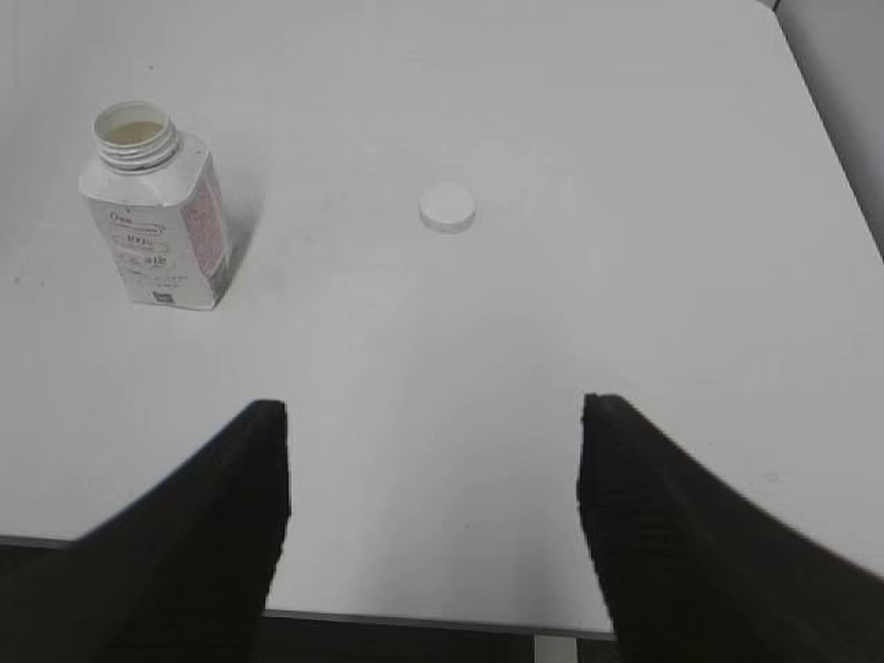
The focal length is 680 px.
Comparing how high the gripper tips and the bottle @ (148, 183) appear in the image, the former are lower.
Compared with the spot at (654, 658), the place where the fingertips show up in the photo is higher.
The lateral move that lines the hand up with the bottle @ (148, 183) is 140 millimeters left.
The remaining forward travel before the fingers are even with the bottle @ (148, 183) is 239 millimeters.
